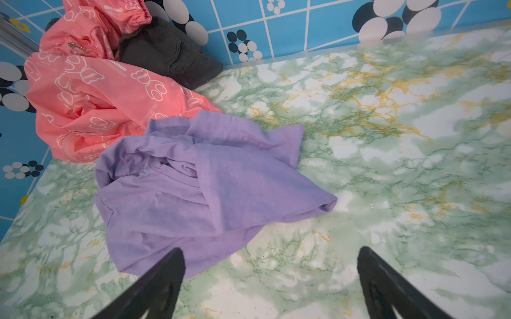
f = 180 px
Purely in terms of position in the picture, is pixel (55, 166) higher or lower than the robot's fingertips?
higher
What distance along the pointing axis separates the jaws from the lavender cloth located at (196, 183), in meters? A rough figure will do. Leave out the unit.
0.18
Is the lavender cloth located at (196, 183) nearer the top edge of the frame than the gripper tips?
yes
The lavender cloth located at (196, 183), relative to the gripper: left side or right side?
left
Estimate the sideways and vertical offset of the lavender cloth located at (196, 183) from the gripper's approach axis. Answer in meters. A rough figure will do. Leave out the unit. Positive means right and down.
-0.12, 0.09
